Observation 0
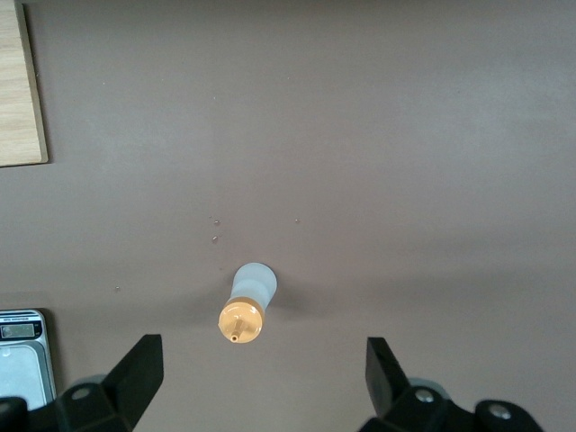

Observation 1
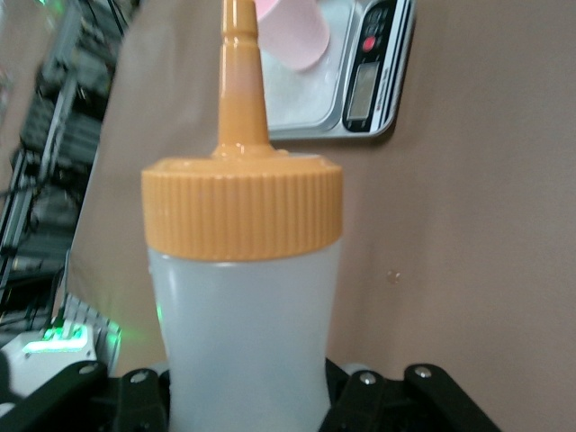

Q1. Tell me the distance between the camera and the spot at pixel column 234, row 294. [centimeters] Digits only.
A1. 7.9

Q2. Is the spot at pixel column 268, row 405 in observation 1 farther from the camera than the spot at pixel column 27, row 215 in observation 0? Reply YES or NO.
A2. NO.

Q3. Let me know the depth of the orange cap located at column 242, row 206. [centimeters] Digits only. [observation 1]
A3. 7.3

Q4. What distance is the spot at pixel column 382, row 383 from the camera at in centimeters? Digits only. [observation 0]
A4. 12.3

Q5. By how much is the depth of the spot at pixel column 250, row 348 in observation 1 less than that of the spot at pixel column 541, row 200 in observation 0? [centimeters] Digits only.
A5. 46.8

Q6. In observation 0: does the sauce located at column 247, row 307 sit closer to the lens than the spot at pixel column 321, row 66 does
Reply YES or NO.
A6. YES.

